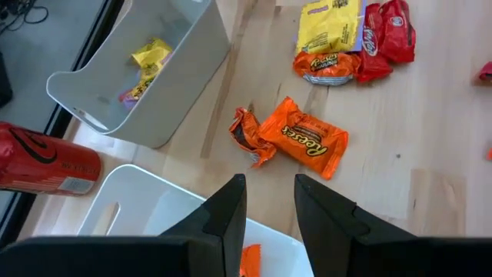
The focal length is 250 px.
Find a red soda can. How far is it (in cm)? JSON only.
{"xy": [42, 163], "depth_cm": 25.1}
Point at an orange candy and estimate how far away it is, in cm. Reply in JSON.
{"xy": [250, 258], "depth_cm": 22.1}
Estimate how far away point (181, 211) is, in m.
0.28
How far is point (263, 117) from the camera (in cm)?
28.9
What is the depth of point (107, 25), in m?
0.40
